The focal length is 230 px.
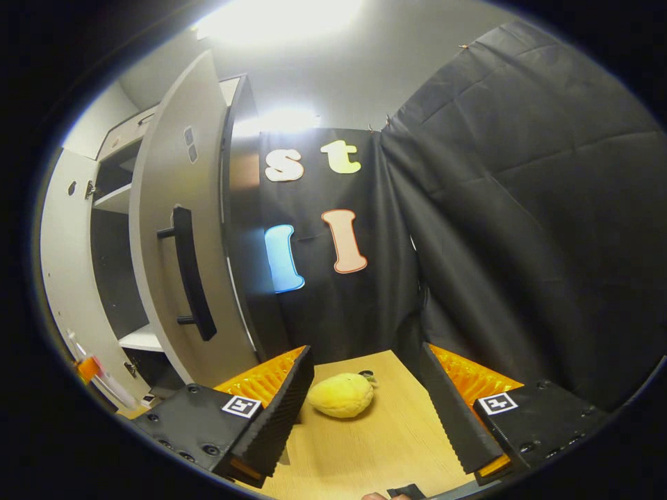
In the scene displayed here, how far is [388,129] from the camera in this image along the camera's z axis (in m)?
1.05

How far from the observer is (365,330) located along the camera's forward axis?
3.037 feet

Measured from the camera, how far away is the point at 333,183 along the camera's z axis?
40.30 inches

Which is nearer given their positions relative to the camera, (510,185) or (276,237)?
(510,185)

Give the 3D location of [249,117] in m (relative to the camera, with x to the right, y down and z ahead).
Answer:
(-0.261, -0.436, 0.504)

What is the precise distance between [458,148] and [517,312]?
0.67 m

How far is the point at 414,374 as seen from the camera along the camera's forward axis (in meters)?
0.92

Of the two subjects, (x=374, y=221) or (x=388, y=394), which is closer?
(x=388, y=394)

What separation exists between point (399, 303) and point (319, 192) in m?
0.69

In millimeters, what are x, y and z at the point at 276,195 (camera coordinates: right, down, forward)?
(-260, -274, 937)

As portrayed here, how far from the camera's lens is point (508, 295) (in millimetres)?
520

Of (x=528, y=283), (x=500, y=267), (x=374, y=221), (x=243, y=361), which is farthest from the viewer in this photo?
(x=374, y=221)

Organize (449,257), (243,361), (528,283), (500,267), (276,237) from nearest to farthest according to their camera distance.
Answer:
(243,361), (528,283), (500,267), (449,257), (276,237)

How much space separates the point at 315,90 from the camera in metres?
1.78

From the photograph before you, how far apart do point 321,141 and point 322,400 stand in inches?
51.56

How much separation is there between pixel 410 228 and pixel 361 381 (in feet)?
2.50

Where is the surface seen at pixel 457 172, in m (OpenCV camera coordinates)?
(0.427, -0.318, 0.645)

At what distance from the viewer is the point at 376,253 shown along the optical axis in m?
1.00

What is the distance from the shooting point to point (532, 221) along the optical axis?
40.6 centimetres

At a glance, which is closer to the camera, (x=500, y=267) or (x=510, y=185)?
(x=510, y=185)

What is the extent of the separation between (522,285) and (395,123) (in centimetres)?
105.4

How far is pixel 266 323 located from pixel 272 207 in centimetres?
59.2

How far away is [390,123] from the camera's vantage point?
1024 millimetres
